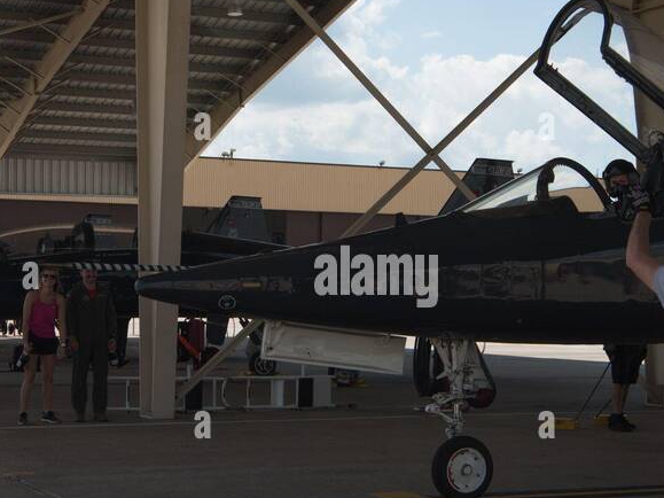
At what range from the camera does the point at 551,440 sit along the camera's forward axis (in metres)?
11.6

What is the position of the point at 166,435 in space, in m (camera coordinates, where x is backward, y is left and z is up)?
(-11.79, 1.58, -1.79)

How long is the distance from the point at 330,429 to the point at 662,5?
762cm

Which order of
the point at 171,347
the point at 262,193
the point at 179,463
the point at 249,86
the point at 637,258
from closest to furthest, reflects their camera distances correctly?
the point at 637,258 → the point at 179,463 → the point at 171,347 → the point at 249,86 → the point at 262,193

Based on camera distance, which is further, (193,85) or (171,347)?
(193,85)

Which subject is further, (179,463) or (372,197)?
(372,197)

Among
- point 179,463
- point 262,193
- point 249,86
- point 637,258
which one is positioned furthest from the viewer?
point 262,193

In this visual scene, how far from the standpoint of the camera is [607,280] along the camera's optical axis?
306 inches

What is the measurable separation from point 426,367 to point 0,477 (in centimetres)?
338

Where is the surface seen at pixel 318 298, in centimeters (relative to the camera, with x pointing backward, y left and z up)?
(-739, 8, -30)

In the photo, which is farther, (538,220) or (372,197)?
(372,197)

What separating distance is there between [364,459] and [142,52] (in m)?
6.48

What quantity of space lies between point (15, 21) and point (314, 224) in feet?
95.4

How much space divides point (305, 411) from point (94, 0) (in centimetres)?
1340

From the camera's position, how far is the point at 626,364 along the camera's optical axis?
41.7 ft

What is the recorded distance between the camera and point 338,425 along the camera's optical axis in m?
13.0

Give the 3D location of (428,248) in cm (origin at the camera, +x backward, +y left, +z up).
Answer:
(-753, -59, 0)

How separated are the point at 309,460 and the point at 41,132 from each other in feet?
89.5

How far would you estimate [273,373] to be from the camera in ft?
59.1

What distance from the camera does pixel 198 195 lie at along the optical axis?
53.0m

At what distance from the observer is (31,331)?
1238 cm

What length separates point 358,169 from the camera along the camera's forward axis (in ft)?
184

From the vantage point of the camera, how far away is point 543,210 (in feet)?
25.9
